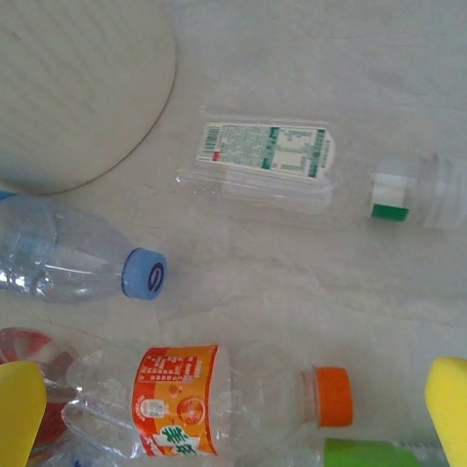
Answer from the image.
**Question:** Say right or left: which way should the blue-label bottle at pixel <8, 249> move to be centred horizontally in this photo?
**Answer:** Right.

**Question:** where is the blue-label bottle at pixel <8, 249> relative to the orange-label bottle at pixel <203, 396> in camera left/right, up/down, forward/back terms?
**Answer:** Left: 5.2 in, up: 2.8 in, forward: 2.4 in.

